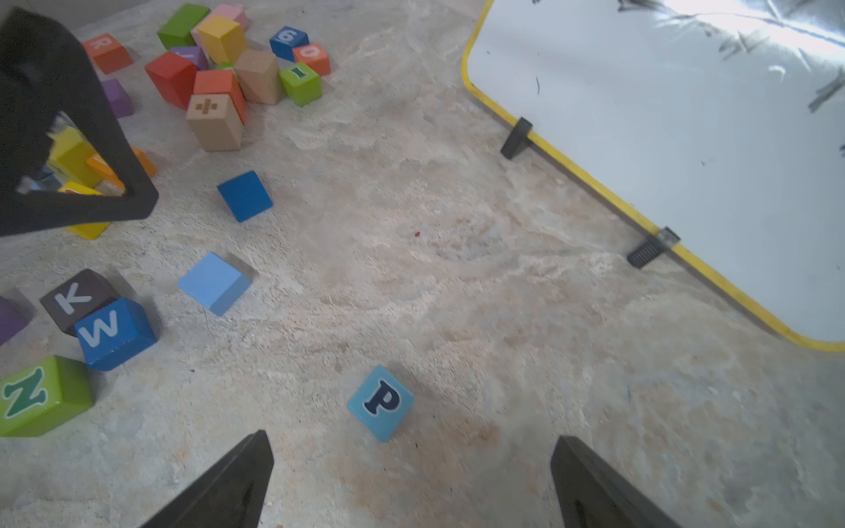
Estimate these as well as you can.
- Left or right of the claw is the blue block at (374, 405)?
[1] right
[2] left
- 2
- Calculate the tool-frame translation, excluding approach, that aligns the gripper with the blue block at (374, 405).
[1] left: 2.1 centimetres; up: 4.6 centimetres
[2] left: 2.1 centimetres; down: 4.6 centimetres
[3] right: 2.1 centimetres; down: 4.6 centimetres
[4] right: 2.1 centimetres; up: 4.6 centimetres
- 2
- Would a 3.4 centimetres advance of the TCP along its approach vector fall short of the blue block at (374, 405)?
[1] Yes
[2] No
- 1
